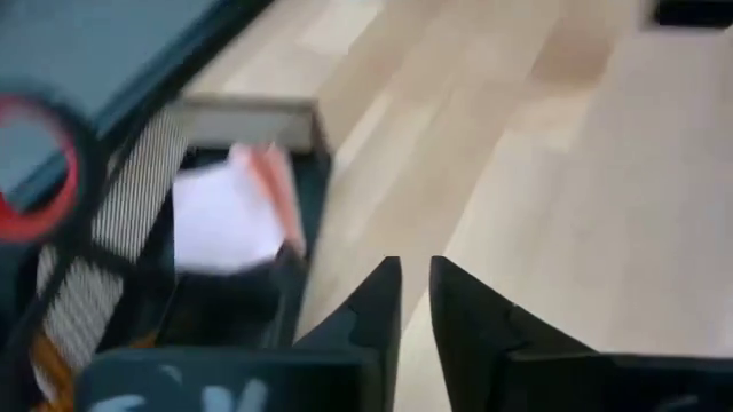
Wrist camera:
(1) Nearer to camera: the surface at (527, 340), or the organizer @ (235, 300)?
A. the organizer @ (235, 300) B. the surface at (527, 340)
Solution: B
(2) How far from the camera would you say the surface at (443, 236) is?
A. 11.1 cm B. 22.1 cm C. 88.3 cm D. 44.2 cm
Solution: B
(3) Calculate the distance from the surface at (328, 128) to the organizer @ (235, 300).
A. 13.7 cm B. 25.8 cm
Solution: A
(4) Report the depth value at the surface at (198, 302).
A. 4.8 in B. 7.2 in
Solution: B
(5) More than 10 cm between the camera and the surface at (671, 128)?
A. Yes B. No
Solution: A
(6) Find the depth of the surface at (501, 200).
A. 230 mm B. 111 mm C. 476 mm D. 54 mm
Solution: A
